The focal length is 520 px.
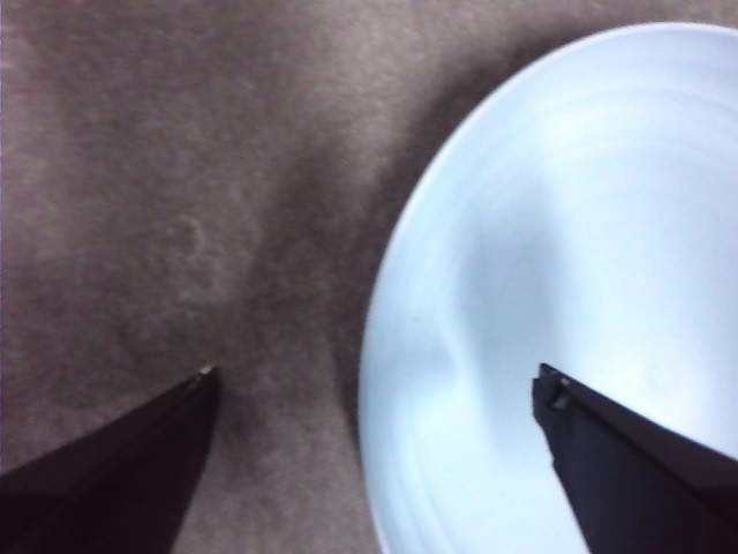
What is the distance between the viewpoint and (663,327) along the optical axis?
16.4 cm

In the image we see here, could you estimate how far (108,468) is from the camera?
86mm

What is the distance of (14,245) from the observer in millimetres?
130

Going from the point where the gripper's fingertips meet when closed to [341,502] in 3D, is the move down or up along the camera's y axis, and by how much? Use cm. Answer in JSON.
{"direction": "down", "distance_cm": 3.5}

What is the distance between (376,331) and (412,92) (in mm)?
72

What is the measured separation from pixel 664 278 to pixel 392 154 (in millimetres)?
94

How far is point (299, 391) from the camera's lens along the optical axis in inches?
5.63

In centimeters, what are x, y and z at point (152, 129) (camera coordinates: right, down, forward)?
(-5.9, -3.9, 13.9)

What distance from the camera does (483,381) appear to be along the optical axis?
0.151 m

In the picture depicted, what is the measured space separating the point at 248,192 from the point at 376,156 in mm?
38

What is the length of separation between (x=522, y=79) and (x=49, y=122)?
12.0 centimetres

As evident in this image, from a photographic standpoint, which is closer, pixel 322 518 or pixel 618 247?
pixel 322 518

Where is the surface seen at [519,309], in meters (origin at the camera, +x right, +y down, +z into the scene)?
(0.042, 0.009, 0.155)

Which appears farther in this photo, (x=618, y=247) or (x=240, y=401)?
(x=618, y=247)

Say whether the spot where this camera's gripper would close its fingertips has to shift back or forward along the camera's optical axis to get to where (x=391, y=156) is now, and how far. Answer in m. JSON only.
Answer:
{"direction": "forward", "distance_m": 0.020}

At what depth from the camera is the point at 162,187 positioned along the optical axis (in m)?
0.138

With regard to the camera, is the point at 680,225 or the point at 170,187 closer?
the point at 170,187

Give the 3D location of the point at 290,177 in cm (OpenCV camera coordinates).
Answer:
(-2.4, -2.8, 14.6)

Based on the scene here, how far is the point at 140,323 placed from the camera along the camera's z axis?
13.5 cm

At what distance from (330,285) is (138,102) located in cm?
7.0

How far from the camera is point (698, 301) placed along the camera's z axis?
0.167m

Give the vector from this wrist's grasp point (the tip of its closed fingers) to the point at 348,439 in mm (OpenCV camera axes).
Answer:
(-8, 18, 13)

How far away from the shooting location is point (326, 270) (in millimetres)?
147

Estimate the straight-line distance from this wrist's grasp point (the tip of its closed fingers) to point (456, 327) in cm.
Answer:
3.1
